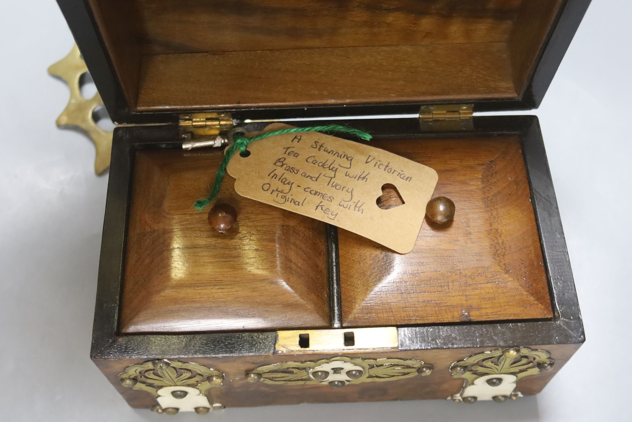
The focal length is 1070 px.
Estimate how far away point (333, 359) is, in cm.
49.5
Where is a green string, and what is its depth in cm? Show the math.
Location: (245, 142)
Endpoints: (193, 204), (365, 132)
Span in pixels = √((365 − 193)² + (204 − 132)²) = 186 px
True span ≈ 9.1 cm
Distance = focal length × true span / span in pixels = 1070 × 9.1 / 186 = 52.3 cm
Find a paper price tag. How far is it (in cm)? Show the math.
Location: (337, 185)
Endpoints: (233, 156), (425, 207)
Span in pixels = √((425 − 233)² + (207 − 156)²) = 199 px
True span ≈ 9.7 cm
Distance = focal length × true span / span in pixels = 1070 × 9.7 / 199 = 52.2 cm
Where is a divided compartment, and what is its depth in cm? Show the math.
Location: (296, 249)
Endpoints: (126, 259), (536, 240)
Span in pixels = √((536 − 126)² + (259 − 240)²) = 410 px
True span ≈ 19.5 cm
Distance = focal length × true span / span in pixels = 1070 × 19.5 / 410 = 50.9 cm
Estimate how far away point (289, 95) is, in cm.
53.4
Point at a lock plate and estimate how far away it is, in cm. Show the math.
Location: (337, 340)
Endpoints: (276, 341), (396, 338)
Span in pixels = √((396 − 276)² + (341 − 338)²) = 120 px
True span ≈ 5.5 cm
Distance = focal length × true span / span in pixels = 1070 × 5.5 / 120 = 49.0 cm
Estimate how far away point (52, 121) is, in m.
0.641
